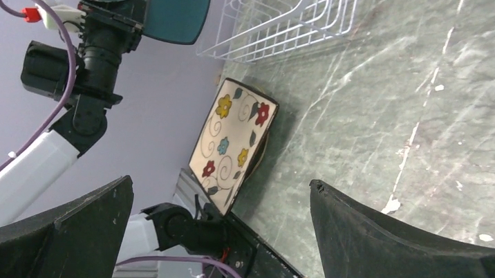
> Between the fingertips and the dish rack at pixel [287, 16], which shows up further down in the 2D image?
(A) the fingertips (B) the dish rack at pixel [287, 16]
A
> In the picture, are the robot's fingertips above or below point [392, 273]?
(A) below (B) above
B
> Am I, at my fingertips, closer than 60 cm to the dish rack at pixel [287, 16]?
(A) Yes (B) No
A
